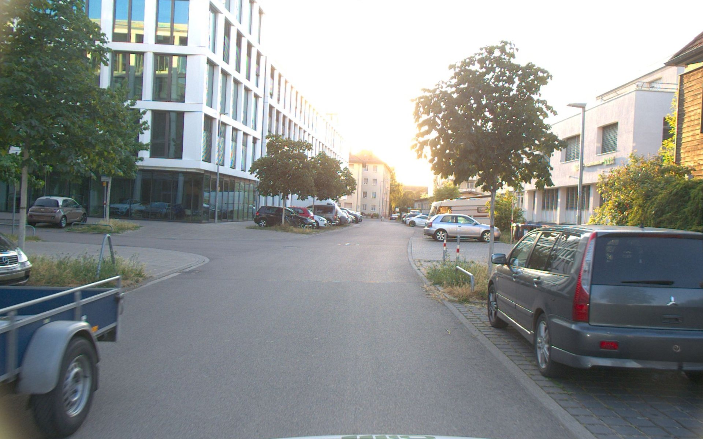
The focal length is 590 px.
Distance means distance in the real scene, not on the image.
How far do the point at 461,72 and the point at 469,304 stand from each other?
4.41 metres

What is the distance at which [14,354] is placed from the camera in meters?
3.65

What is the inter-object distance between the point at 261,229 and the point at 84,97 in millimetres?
25792

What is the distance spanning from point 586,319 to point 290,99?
58.4 m

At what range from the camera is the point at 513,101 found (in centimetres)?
1217

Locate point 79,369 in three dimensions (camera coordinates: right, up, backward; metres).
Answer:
(-1.92, -1.01, -4.09)

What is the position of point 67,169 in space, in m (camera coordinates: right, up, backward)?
(-5.36, 0.81, -10.95)

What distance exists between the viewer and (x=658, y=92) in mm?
33290

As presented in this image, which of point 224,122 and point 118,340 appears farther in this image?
point 224,122

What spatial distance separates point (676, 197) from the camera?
38.4ft

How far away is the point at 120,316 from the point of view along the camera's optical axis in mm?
5324

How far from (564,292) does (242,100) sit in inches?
1667

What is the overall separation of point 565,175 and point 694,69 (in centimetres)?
2701

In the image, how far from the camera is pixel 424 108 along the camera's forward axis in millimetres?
11542

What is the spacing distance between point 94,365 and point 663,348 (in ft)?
14.7

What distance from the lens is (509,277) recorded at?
24.9 ft

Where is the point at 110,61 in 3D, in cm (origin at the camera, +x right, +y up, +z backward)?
(-504, 301, -1207)

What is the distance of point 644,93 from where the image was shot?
3328 cm

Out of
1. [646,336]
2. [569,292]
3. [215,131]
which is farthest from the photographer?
[215,131]

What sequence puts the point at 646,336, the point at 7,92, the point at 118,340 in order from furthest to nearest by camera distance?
the point at 7,92 → the point at 118,340 → the point at 646,336

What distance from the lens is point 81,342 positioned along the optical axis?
4227mm

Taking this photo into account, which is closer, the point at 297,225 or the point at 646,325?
the point at 646,325

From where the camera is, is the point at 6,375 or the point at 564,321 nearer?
the point at 6,375
